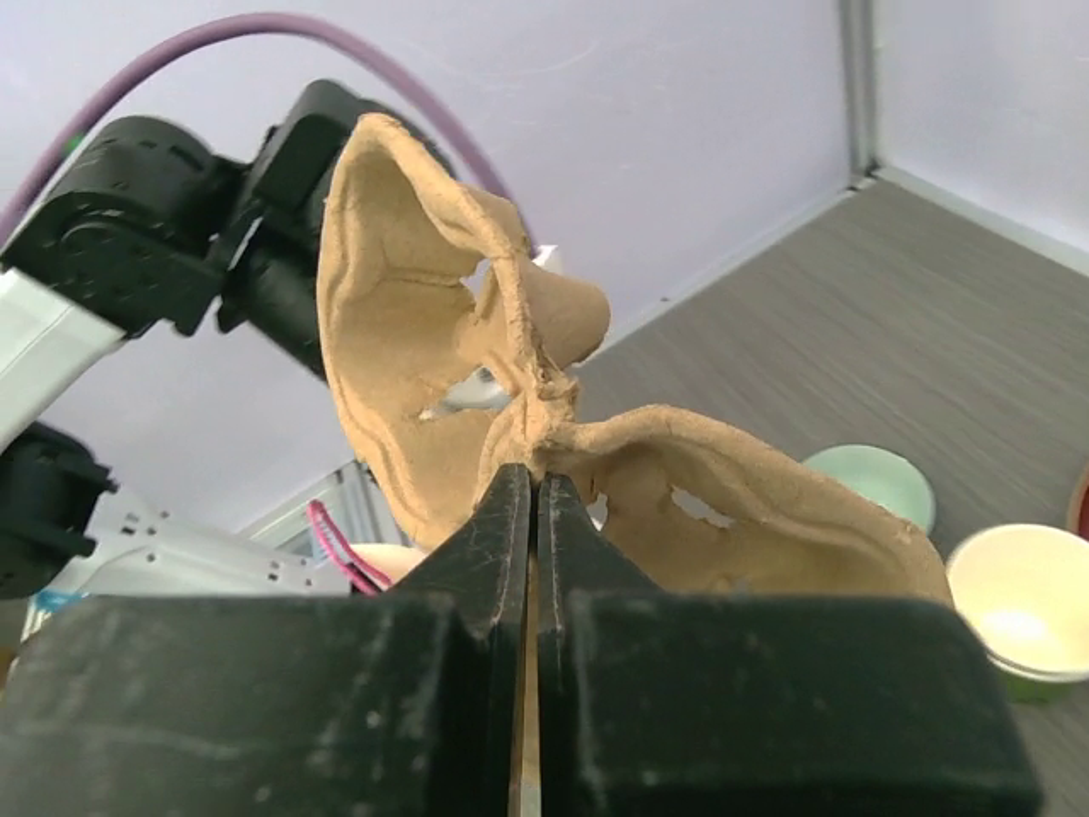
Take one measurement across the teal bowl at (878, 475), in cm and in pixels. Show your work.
True span: about 9.1 cm
Edges: (829, 447), (935, 506)
Span in the image = sqrt((935 - 829)^2 + (506 - 447)^2) = 121 px
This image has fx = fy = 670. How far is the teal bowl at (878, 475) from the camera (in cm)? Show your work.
Depth = focal length * true span / span in the image = 670 * 9.1 / 121 = 50.4 cm
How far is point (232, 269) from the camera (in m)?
0.298
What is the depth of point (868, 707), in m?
0.031
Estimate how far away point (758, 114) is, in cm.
77.7
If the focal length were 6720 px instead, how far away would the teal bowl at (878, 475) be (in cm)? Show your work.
Depth = focal length * true span / span in the image = 6720 * 9.1 / 121 = 505.4 cm
